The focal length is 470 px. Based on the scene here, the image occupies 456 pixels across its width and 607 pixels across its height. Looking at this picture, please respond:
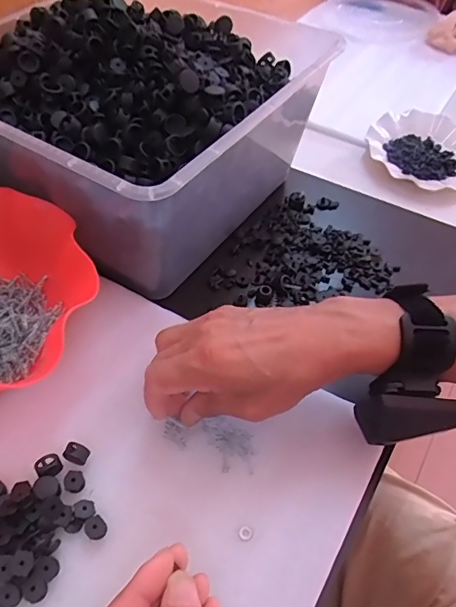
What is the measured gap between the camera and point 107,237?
1.264 ft

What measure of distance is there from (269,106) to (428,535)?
1.306 ft

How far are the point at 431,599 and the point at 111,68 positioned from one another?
20.80 inches

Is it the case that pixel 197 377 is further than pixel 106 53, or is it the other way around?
pixel 106 53

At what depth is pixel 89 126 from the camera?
0.374m

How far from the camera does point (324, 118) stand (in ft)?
3.843

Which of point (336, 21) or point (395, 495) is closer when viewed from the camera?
point (395, 495)

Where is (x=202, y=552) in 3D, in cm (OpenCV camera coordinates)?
(-1.6, 15.9, 28.5)

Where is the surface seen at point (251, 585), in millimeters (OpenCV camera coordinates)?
(14, 174, 275)

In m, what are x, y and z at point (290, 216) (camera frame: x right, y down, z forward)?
(0.065, -0.092, 0.511)

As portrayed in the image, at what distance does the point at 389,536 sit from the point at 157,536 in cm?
24.2

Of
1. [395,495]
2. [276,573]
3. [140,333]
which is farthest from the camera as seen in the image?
[395,495]

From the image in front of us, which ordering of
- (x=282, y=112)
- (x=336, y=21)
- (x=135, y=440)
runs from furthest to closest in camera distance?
(x=336, y=21), (x=282, y=112), (x=135, y=440)

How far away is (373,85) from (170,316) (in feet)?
2.941

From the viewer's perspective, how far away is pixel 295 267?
455 millimetres

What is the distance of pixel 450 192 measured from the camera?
71.5 centimetres

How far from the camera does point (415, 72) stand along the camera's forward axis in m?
1.046

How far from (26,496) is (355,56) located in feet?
3.346

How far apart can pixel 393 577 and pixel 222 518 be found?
20.6 centimetres

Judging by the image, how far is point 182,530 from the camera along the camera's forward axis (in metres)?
0.292

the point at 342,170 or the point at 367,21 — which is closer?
the point at 342,170

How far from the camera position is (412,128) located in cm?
80.0

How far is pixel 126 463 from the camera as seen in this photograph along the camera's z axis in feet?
1.039
